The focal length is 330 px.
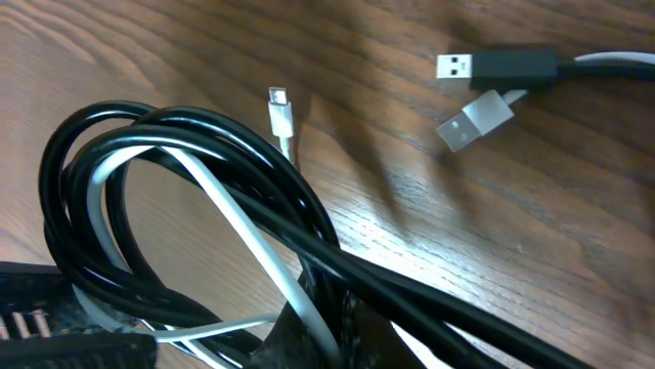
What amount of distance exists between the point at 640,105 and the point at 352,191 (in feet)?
0.36

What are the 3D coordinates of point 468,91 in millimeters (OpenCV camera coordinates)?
(58, -37, 133)

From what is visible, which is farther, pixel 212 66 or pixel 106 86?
pixel 106 86

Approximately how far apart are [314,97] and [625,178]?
0.13 metres

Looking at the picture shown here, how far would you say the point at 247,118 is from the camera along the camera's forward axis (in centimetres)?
18.2

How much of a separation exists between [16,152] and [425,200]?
1.171 feet

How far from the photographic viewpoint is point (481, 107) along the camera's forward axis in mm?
131

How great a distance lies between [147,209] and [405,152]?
0.18m

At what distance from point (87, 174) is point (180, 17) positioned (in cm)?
13.5

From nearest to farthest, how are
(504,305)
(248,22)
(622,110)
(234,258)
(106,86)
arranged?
(622,110), (504,305), (248,22), (234,258), (106,86)

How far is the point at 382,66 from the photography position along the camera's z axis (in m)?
0.15

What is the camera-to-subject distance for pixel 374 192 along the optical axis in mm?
155

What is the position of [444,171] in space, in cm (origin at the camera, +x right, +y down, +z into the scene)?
(5.1, -0.5, 14.0)

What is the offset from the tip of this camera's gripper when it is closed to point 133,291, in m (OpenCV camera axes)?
(-0.061, 0.000, 0.010)

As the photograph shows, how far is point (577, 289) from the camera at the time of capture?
4.89 inches

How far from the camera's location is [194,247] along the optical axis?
211 mm

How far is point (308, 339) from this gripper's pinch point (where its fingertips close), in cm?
3.2

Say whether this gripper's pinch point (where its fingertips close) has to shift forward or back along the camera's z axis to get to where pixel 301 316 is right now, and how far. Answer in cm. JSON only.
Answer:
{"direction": "back", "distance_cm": 2.3}

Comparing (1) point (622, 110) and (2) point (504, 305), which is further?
(2) point (504, 305)

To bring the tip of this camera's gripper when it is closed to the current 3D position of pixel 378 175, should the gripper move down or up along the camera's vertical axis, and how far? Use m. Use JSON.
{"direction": "up", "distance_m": 0.038}

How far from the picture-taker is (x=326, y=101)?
160 mm

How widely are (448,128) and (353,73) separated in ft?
0.16

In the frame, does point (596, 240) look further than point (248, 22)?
No

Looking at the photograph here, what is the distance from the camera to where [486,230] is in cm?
13.6

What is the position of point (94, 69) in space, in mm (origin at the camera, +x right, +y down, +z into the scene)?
(-165, -81, 235)

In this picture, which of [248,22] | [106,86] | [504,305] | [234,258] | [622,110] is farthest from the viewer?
[106,86]

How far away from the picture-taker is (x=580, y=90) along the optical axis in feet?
0.39
